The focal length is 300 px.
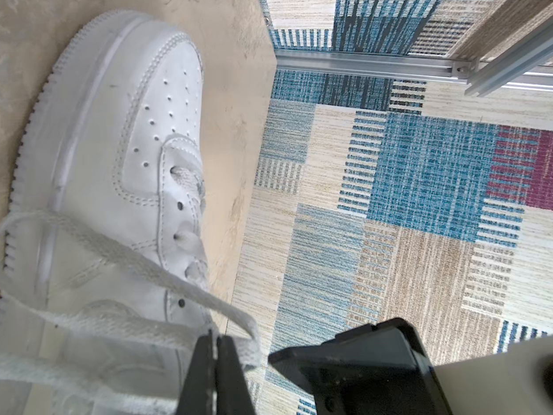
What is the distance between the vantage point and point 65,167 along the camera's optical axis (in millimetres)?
108

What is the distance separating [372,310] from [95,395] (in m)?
0.673

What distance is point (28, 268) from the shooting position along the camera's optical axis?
106 millimetres

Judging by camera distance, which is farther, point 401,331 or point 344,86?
point 344,86

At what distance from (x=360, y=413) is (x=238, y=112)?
356mm

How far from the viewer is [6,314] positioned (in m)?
0.114

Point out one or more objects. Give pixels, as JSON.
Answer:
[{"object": "lace", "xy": [110, 327]}]

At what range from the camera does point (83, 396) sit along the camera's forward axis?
0.095 meters

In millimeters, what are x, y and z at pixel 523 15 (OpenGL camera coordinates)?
(342, 257, -482)

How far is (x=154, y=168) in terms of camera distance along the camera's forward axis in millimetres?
119

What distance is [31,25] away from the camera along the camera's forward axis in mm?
105

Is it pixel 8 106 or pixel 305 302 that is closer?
pixel 8 106

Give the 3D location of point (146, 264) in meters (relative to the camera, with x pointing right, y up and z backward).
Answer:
(-0.052, -0.021, -0.110)

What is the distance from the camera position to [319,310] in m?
0.716

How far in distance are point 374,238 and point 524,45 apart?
373 millimetres

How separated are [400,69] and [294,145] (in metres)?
0.254

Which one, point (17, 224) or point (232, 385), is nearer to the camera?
point (232, 385)

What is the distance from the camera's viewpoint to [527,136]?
64.8 centimetres
